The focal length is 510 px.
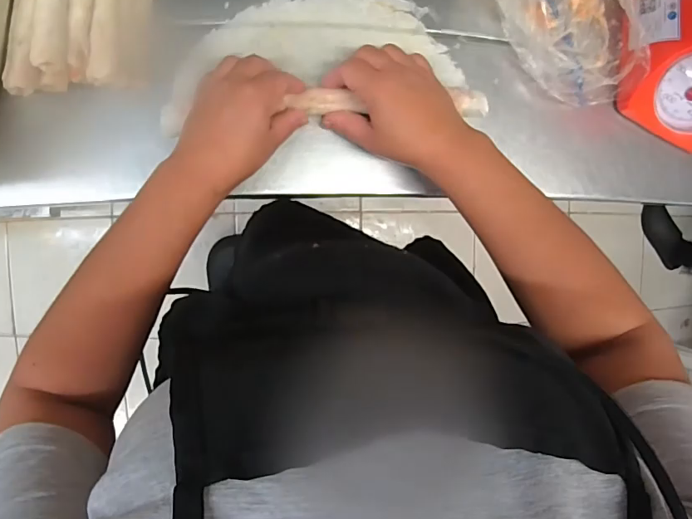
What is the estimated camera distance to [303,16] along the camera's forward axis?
1.270 feet

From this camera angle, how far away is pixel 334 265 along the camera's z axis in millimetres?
362

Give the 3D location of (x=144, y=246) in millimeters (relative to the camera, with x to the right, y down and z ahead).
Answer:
(-125, -8, 299)

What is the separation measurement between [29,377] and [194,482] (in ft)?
0.55

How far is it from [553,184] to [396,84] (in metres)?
0.20

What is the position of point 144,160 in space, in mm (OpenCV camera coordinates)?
(-166, -82, 392)

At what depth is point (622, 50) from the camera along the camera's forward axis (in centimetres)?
44.0

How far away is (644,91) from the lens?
0.42m

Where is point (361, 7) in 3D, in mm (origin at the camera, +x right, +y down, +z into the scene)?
(16, -215, 398)

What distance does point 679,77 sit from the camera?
423 millimetres

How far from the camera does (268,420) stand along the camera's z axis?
0.601 feet

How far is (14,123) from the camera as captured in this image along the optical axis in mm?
345

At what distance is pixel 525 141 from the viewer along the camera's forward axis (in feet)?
1.45

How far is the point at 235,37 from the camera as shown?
38.2cm

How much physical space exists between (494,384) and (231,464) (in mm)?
111
